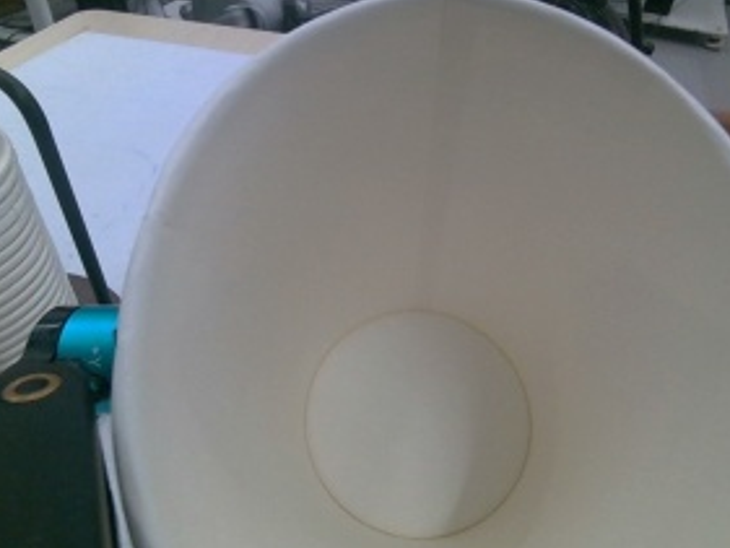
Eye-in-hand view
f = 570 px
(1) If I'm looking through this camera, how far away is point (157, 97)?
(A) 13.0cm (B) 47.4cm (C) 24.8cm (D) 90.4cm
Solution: B
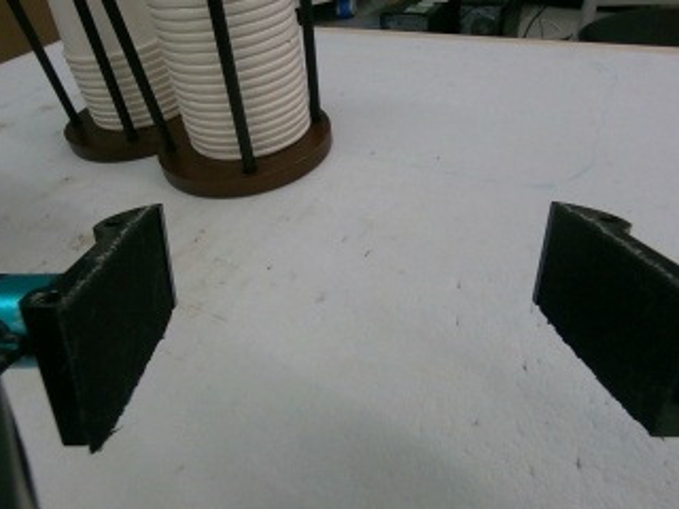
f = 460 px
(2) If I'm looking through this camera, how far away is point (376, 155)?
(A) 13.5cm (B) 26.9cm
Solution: B
